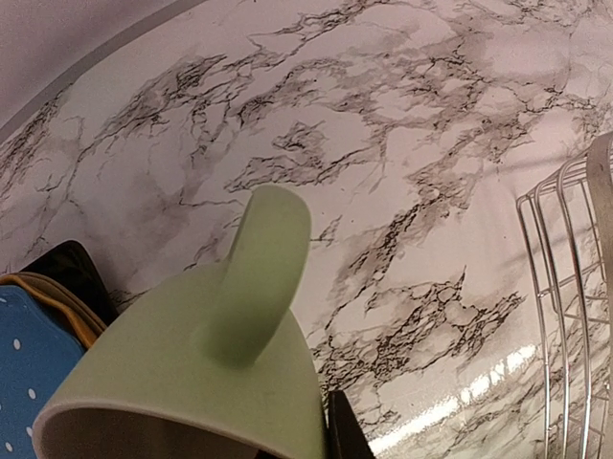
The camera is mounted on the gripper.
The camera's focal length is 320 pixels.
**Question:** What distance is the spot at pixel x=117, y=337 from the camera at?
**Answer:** 6.6 centimeters.

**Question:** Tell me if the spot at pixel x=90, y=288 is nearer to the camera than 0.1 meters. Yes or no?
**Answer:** No.

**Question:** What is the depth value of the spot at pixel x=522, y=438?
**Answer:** 19.1 centimeters.

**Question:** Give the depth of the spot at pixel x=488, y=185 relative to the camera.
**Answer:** 20.1 centimeters.

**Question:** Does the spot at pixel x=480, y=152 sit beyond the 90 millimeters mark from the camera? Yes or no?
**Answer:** Yes.

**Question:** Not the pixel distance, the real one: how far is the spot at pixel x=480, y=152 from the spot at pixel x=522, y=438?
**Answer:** 23.2 centimeters.

